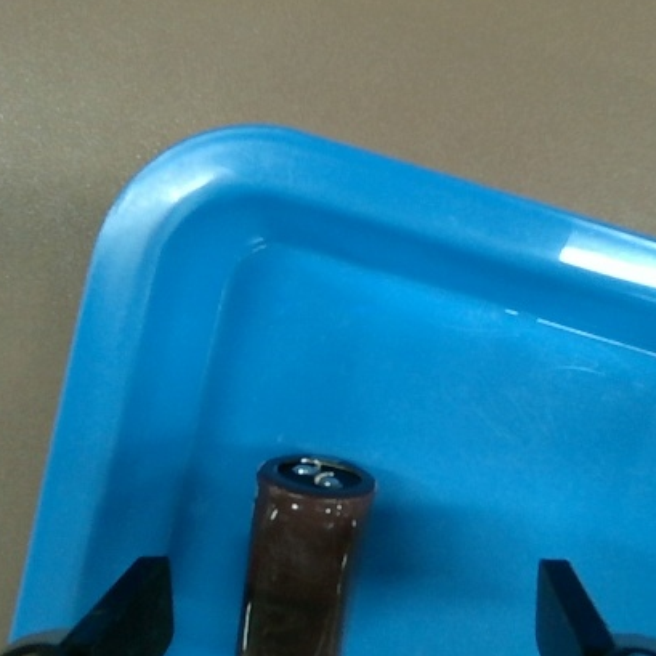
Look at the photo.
Q1. The dark brown capacitor — how much sideways and how much up or down to line up?
A1. The move is 0.4 inches to the left and 0.4 inches up.

